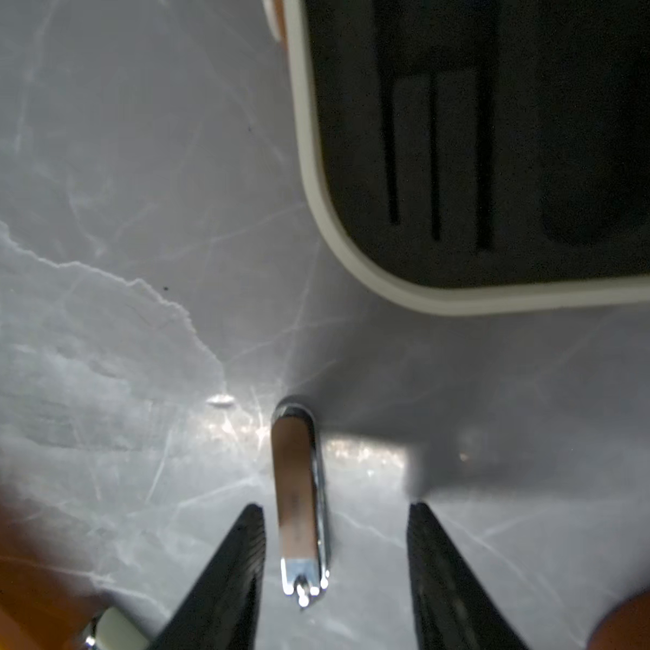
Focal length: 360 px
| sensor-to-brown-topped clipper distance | 102mm |
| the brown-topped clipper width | 15mm |
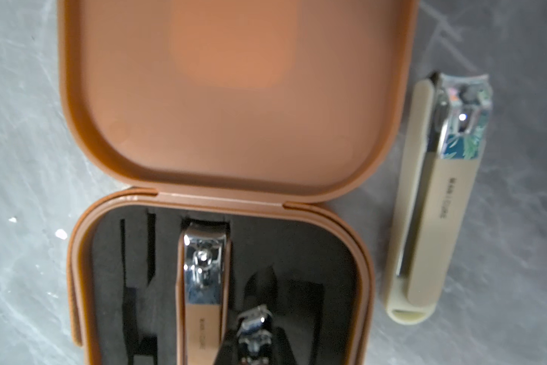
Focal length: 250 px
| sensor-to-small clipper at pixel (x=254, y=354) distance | 88mm |
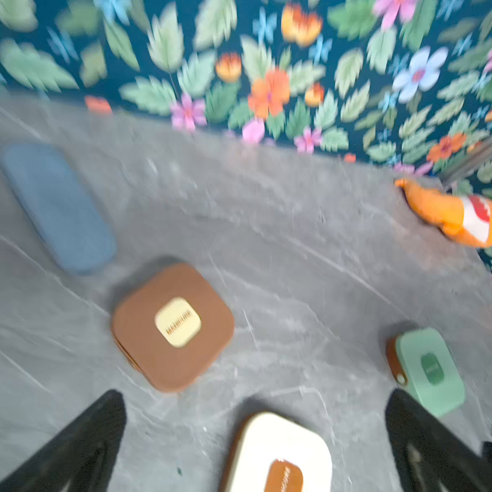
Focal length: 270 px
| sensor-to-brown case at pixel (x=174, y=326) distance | 289mm |
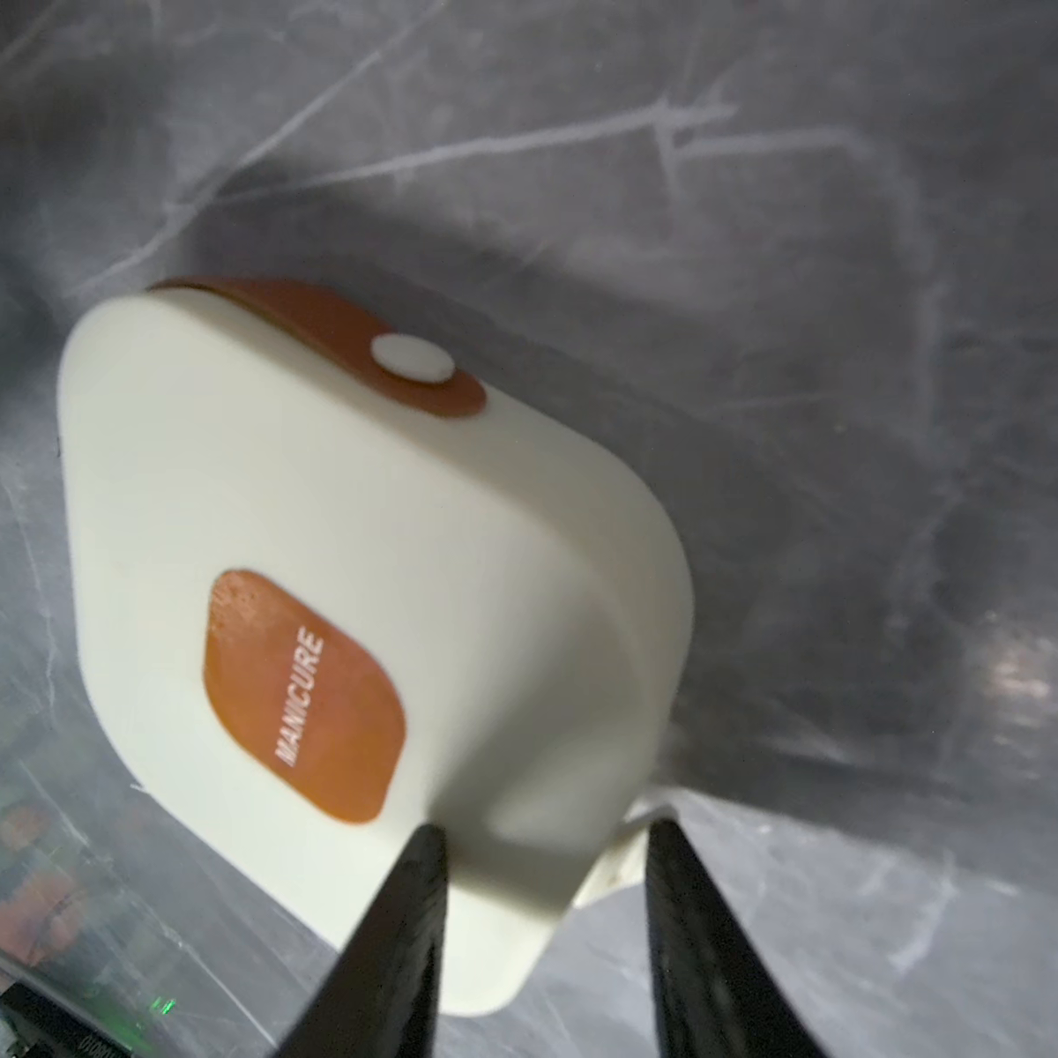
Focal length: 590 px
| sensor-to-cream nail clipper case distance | 80mm |
